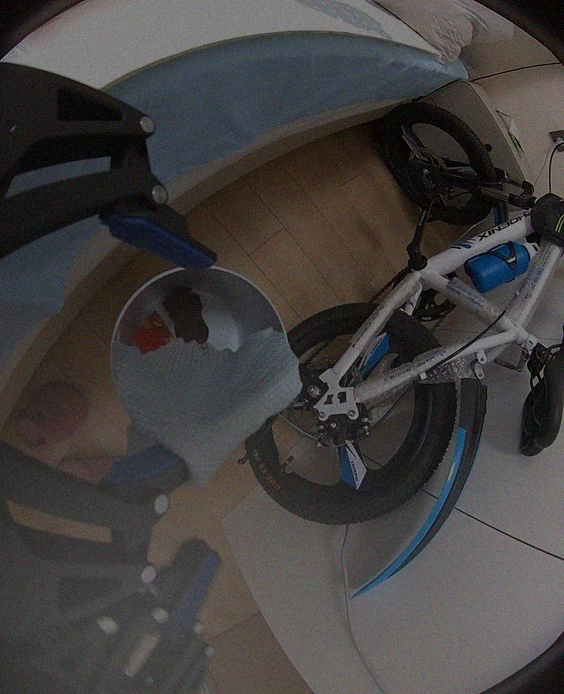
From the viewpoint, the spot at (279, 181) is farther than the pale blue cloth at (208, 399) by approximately 47.4 cm.
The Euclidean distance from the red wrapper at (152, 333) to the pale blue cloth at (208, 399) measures 40.5 cm.
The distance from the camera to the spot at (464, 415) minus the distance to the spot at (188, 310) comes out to -20.6 cm.
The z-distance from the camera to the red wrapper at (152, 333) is 46.7 cm.
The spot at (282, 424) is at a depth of 66.4 cm.
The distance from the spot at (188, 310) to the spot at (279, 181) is 41.6 cm.
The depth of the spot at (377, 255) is 75.3 cm.
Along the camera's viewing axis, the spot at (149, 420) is 10.4 cm out.
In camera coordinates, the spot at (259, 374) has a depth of 13.7 cm.
